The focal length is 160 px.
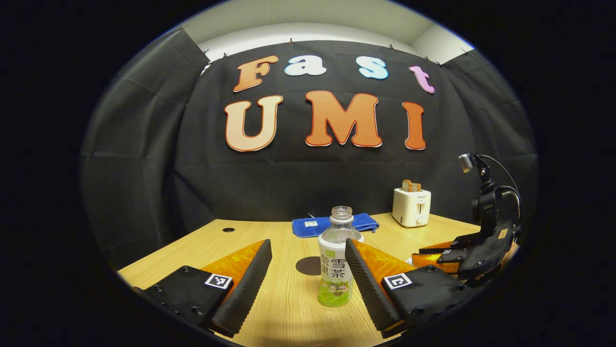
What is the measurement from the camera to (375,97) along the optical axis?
2.084ft

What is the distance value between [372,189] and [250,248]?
26.25 inches

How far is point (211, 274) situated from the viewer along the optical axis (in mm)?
62

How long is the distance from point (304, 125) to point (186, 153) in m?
0.66

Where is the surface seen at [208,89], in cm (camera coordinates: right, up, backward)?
(-67.7, 67.4, -72.5)

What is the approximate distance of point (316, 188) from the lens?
67.2 centimetres

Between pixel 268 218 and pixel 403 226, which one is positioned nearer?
pixel 403 226

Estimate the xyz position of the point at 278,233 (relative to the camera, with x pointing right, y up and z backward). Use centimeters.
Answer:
(-11.1, -25.2, -55.2)

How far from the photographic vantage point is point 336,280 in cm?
17.9

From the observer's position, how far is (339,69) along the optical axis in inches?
26.53

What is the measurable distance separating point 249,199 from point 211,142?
0.40 meters

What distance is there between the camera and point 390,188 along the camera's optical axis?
2.244ft

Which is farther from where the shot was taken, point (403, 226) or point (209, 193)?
point (209, 193)

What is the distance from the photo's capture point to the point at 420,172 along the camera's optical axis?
66.3 centimetres

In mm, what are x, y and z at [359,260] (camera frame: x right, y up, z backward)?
(39, -73, -96)

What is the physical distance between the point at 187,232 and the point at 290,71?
48.44 inches

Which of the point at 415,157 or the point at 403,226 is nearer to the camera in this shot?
the point at 403,226

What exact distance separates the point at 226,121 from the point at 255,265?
0.81m

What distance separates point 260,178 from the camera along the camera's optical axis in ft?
2.19

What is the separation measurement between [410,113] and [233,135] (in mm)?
947

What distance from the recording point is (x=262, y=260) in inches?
4.23
